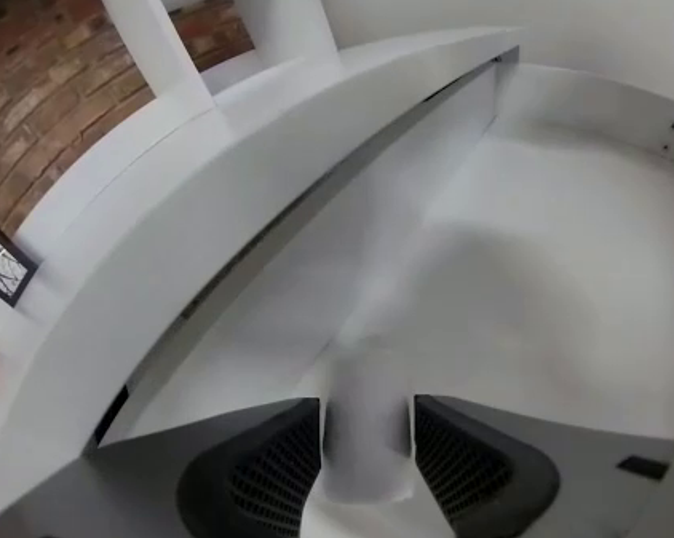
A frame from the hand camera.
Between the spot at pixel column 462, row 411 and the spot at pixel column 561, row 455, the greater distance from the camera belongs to the spot at pixel column 462, row 411.
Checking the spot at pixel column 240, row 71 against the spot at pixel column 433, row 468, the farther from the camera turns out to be the spot at pixel column 240, row 71.
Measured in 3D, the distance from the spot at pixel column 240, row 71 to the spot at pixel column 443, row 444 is 73.3 cm.
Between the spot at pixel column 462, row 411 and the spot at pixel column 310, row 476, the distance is 6.2 cm.
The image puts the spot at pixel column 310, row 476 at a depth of 7.5 cm.
